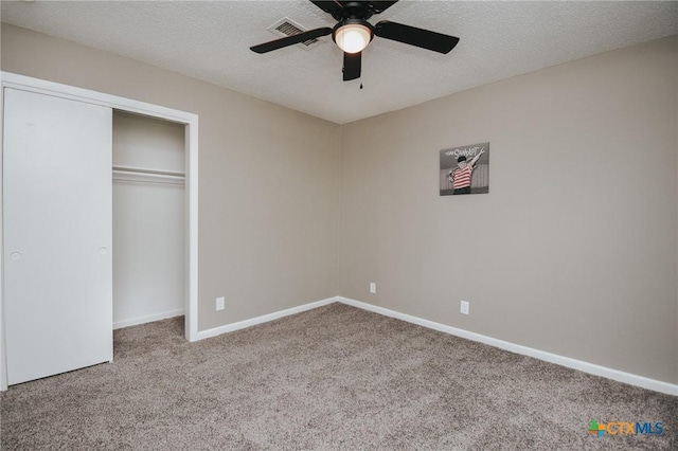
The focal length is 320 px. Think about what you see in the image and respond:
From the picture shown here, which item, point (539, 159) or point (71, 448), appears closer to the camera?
point (71, 448)

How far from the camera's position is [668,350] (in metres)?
2.27

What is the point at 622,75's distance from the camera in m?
2.43

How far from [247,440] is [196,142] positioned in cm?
254

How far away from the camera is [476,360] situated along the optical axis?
279 cm

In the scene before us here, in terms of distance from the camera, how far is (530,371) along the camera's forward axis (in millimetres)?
2602

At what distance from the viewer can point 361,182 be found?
430 cm

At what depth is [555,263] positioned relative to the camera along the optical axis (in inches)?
108

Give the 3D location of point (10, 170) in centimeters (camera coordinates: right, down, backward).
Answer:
(-227, -38, -224)

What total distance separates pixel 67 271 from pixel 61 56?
161 cm

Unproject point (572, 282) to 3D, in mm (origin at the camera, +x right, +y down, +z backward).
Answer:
(1914, 465, -2662)

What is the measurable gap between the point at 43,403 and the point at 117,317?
1399 mm

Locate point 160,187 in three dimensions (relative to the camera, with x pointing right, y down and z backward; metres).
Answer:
(-2.03, -0.43, -3.70)

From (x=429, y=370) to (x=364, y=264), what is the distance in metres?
1.82

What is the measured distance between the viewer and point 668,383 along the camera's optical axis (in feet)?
7.47

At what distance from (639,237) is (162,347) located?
398 cm

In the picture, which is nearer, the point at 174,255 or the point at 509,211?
the point at 509,211

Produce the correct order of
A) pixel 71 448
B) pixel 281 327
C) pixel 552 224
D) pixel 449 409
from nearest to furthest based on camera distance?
1. pixel 71 448
2. pixel 449 409
3. pixel 552 224
4. pixel 281 327

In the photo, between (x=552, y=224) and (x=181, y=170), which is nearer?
(x=552, y=224)

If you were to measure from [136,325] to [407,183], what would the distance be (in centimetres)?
338

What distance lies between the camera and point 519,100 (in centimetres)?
291

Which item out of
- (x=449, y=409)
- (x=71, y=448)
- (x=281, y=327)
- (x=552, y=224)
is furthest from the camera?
(x=281, y=327)

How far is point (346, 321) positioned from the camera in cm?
377
